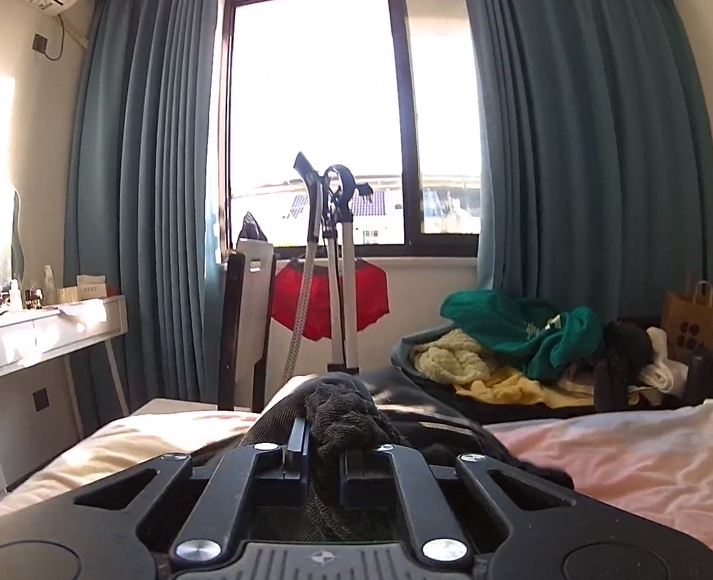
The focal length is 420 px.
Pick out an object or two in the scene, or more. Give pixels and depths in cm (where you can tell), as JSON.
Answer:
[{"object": "black knitted garment", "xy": [342, 420]}, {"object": "pastel bedsheet", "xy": [658, 470], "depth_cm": 41.4}, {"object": "garment steamer stand", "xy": [336, 273]}, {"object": "paper bag", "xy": [694, 318]}]

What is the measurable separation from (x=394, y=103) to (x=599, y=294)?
48.32 inches

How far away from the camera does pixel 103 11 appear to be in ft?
5.342

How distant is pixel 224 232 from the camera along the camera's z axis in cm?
185.7

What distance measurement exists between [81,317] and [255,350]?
2.466 ft

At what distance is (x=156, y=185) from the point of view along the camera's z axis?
5.495ft

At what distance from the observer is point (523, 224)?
1.578 meters

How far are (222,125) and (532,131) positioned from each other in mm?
1367

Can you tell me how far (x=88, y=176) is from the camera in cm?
167.2

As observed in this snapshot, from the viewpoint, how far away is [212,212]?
1.706 metres

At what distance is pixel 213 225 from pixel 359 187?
0.927m

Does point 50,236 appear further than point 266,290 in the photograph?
Yes

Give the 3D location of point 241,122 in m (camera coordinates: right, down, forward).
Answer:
(-0.551, -0.840, 1.925)

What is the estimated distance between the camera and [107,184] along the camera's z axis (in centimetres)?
168.6

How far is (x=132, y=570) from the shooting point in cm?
4.6

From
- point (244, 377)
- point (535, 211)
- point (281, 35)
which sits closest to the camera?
point (244, 377)

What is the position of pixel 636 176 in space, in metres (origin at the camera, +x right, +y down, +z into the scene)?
(1.240, -0.524, 1.522)

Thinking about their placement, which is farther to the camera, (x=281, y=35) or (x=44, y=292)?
(x=281, y=35)
